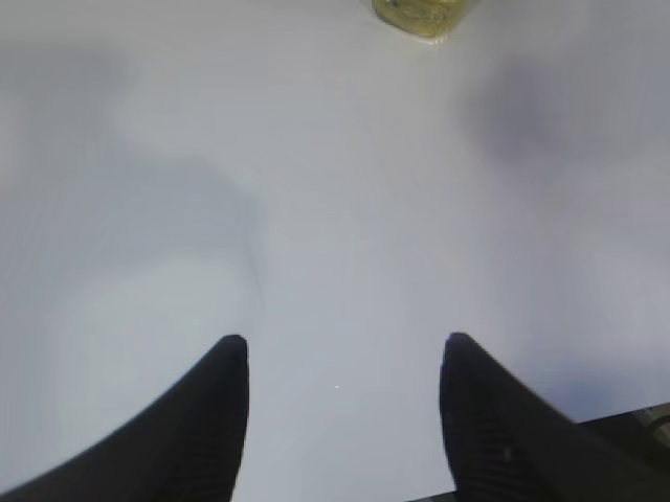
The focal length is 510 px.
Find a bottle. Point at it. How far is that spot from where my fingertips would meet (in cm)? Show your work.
Where the fingertips would meet: pixel (344, 369), depth ~ 12.0 cm
Bottle: pixel (424, 18), depth ~ 34.4 cm
Forward = object depth - fingertip depth = 34.4 - 12.0 = 22.4 cm
Right of the fingertips ~ 5.7 cm
Down from the fingertips ~ -17.5 cm
Straight-line distance = sqrt(forward**2 + right**2 + down**2) = sqrt(22.4**2 + 5.7**2 + (-17.5)**2) = 29.0 cm
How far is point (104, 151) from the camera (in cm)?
35.0
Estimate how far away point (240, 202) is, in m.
0.350
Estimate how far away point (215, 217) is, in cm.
34.9
